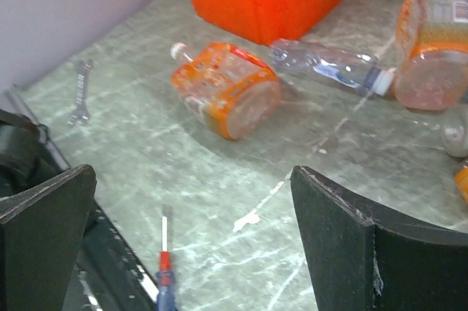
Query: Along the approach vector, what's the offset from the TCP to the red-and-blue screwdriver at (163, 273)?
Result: 39 millimetres.
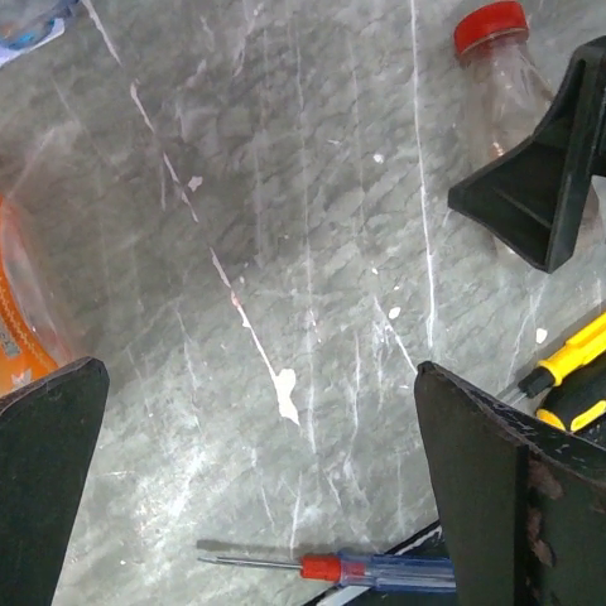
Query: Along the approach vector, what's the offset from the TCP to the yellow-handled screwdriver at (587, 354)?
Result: 118 millimetres.
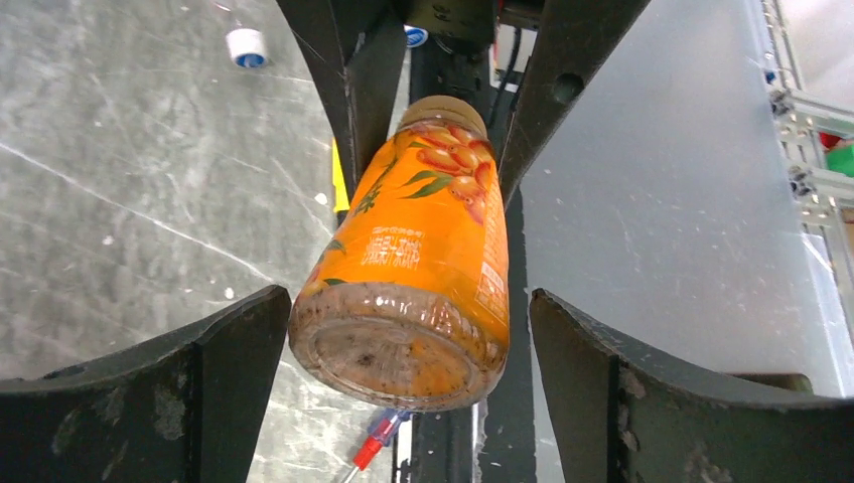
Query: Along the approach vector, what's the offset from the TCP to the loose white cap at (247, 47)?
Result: 277 millimetres.
